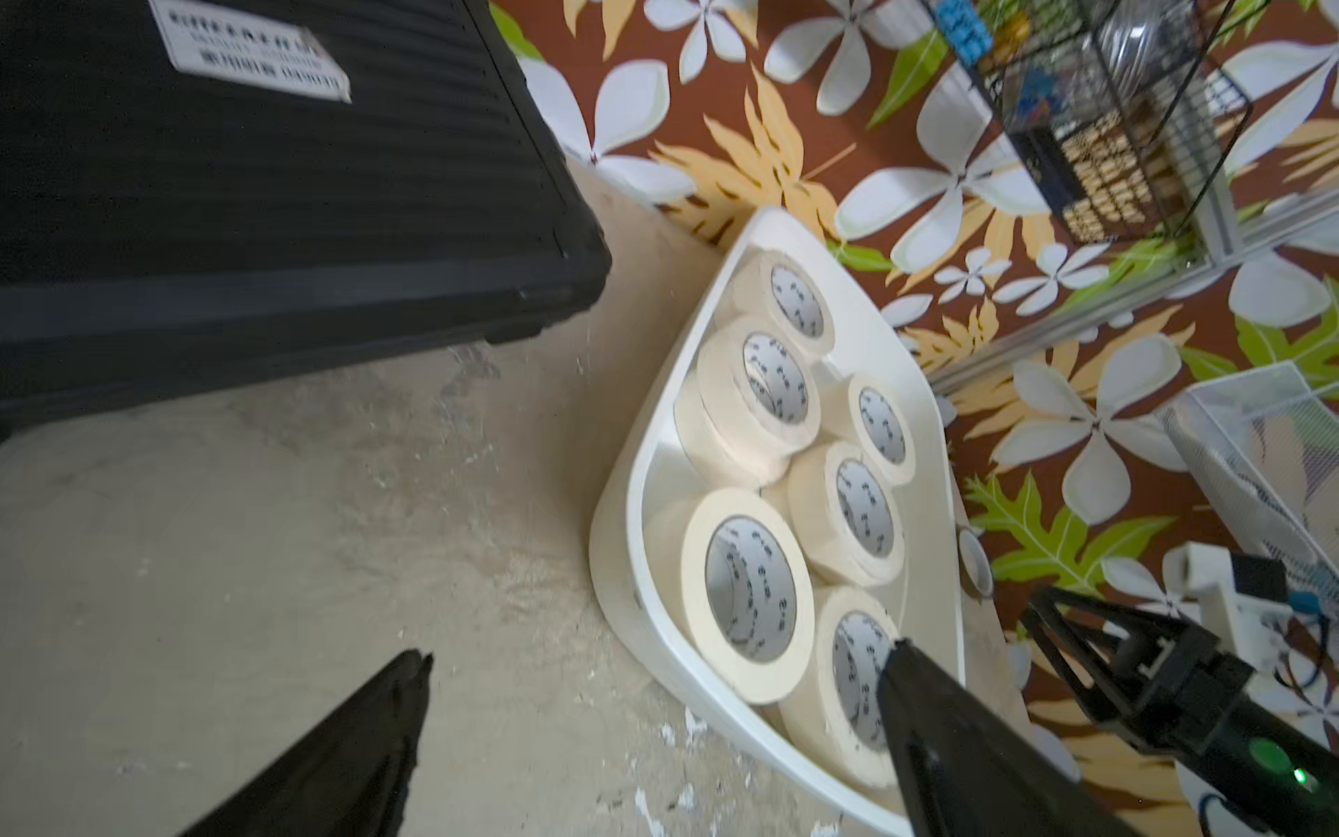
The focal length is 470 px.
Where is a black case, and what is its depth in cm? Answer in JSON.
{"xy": [239, 234], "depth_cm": 18.7}
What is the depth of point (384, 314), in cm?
22.5
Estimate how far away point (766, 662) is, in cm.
27.3
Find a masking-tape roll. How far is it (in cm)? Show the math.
Pixel: (862, 413)
Endpoints: (829, 386), (915, 456)
Apparent span = sqrt((915 - 829)**2 + (456 - 386)**2) = 111 px
Real span ~ 11.5 cm
Depth = focal length * real span / apparent span = 470 * 11.5 / 111 = 48.7 cm
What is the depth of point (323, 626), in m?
0.215
